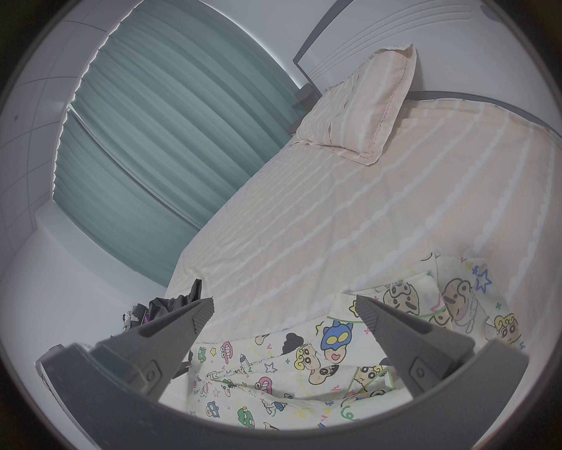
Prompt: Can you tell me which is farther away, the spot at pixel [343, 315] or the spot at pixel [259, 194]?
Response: the spot at pixel [259, 194]

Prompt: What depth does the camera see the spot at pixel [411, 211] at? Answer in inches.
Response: about 8 inches

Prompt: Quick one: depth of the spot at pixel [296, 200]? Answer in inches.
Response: about 18 inches

